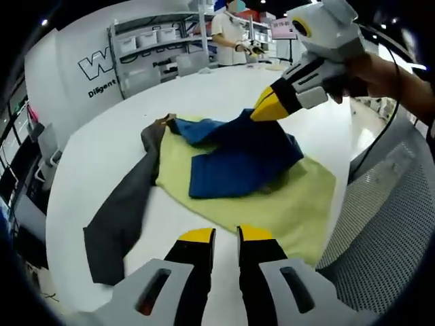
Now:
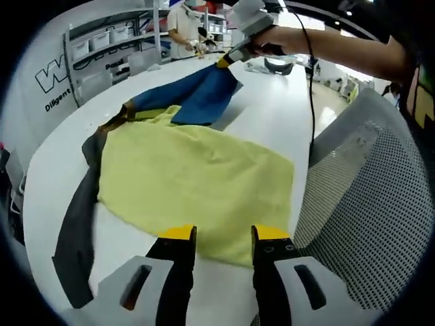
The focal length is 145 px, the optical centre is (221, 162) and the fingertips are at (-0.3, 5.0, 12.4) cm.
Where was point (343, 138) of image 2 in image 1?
[378, 161]
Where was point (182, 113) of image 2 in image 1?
[240, 123]
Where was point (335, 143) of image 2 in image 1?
[371, 165]
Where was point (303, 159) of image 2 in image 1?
[344, 175]
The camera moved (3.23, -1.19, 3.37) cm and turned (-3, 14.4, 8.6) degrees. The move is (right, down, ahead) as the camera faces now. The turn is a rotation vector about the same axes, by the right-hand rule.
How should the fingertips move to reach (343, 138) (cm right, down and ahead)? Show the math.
In image 1: (378, 161)
Lens distortion: too large to triangulate
Estimated depth ≈ 18.0 cm
Right of the camera ≈ 21.1 cm
Down from the camera ≈ -4.2 cm
From the fingertips = (right, down, depth) − fingertips = (21.1, -4.2, 18.0) − (-0.3, 5.0, 12.4) = (21.4, -9.2, 5.6) cm
Is that point where the fingertips would close? no
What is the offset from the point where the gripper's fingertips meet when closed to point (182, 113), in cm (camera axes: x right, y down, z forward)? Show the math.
In image 1: (240, 123)
Lens distortion: too large to triangulate
Estimated depth ≈ 27.5 cm
Right of the camera ≈ -7.9 cm
Down from the camera ≈ -10.2 cm
From the fingertips = (right, down, depth) − fingertips = (-7.9, -10.2, 27.5) − (-0.3, 5.0, 12.4) = (-7.6, -15.2, 15.1) cm
Is that point where the fingertips would close? no
